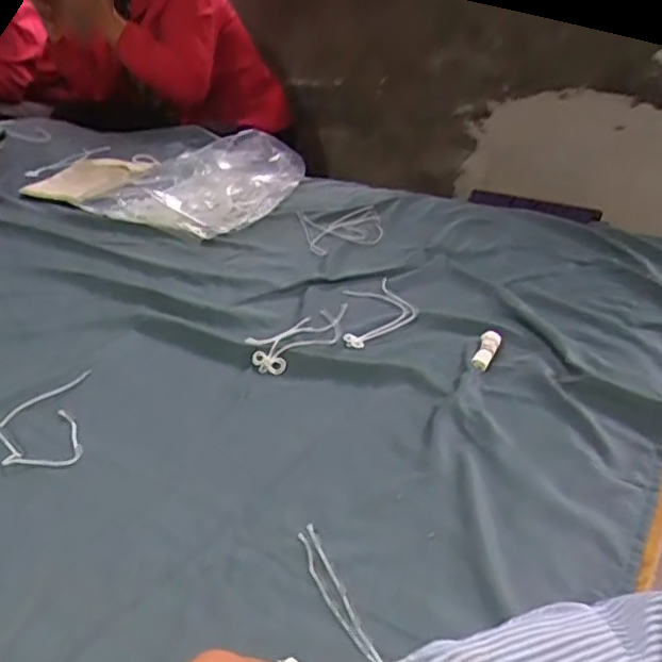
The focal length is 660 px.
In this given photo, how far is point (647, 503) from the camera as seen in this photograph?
1.682ft

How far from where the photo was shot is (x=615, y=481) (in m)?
0.527

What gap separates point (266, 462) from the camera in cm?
54.6

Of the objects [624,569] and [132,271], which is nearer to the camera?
[624,569]

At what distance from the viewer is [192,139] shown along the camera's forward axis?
1.401 m

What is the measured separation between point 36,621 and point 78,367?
30.4 centimetres

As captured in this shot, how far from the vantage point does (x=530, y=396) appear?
2.022 feet

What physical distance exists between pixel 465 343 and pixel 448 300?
9.4 cm

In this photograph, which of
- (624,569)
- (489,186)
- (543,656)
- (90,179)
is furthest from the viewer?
(489,186)

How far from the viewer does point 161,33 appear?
1.561 meters

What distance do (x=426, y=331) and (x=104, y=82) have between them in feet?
4.484

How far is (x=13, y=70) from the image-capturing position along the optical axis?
178.0 centimetres

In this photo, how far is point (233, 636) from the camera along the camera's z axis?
41.1 centimetres

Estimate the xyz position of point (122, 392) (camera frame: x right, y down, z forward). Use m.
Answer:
(-0.205, 0.060, 0.647)

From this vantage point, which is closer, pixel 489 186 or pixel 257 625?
pixel 257 625

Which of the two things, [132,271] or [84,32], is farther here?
[84,32]

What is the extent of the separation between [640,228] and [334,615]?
1.909m

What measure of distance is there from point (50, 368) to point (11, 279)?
0.245m

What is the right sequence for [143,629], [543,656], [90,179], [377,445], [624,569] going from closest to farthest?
[543,656], [143,629], [624,569], [377,445], [90,179]

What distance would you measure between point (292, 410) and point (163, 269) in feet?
1.155

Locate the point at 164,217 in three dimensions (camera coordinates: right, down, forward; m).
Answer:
(-0.258, -0.176, 1.018)

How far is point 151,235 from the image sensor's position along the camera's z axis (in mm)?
980

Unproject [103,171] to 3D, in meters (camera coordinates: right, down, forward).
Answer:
(-0.417, -0.292, 1.205)
